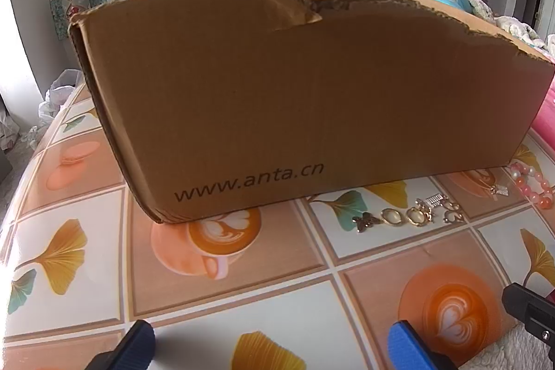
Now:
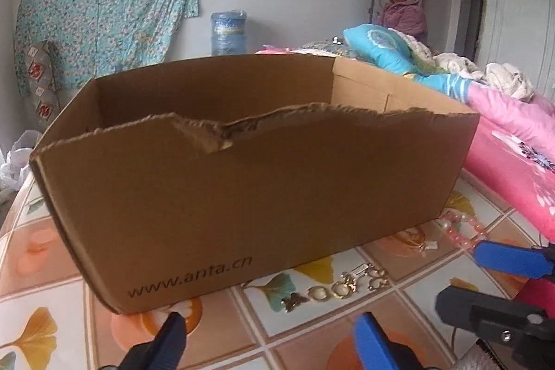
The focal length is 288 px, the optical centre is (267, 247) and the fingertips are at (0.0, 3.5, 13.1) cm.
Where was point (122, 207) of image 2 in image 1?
[180, 82]
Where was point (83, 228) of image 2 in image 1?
[128, 109]
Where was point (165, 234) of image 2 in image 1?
[228, 120]
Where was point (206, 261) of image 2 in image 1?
[272, 163]
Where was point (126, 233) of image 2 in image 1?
[180, 115]
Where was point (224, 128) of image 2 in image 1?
[314, 0]
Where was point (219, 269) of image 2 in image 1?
[285, 174]
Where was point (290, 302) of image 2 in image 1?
[363, 221]
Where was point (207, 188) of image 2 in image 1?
[286, 69]
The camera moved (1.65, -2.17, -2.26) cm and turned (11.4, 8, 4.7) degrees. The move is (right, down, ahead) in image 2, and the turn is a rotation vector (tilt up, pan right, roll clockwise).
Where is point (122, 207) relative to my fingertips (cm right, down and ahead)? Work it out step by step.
In image 1: (180, 82)
Lens distortion: too large to triangulate
Depth: about 11.9 cm
Right of the camera: about -6.6 cm
Down from the camera: about -1.8 cm
From the fingertips = (right, down, depth) - fingertips = (-6.6, -1.8, 11.9) - (0.0, 3.5, 13.1) = (-6.6, -5.3, -1.2) cm
If I closed now, would that point be between the fingertips? no
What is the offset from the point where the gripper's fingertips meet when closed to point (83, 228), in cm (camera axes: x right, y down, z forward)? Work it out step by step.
In image 1: (128, 109)
Lens distortion: too large to triangulate
Depth: about 11.6 cm
Right of the camera: about -8.7 cm
Down from the camera: about -0.9 cm
From the fingertips = (right, down, depth) - fingertips = (-8.7, -0.9, 11.6) - (0.0, 3.5, 13.1) = (-8.7, -4.4, -1.5) cm
If I closed now, would that point be between the fingertips? no
